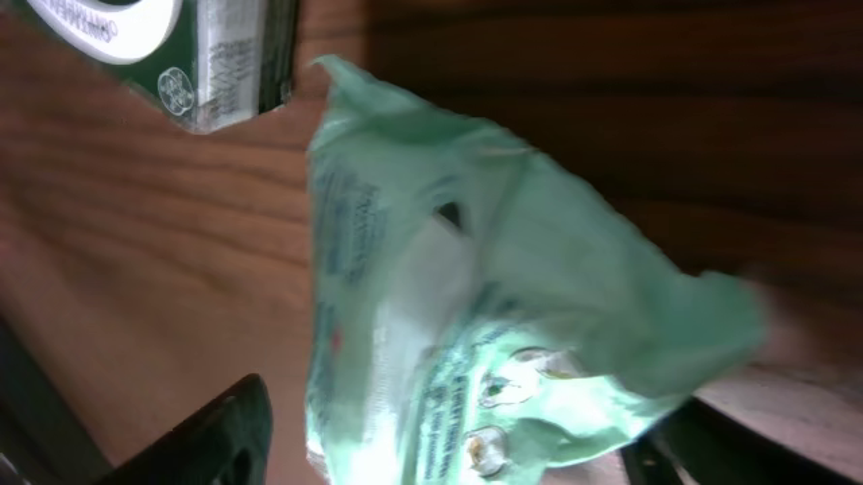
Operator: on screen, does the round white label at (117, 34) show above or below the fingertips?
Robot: above
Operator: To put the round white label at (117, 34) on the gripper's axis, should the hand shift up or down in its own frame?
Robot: up
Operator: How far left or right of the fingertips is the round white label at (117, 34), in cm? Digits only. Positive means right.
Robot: -5.5
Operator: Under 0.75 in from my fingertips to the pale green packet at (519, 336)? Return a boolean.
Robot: false
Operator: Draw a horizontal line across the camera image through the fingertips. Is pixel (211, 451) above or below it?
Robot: below
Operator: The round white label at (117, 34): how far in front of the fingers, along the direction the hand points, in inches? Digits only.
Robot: 0.5
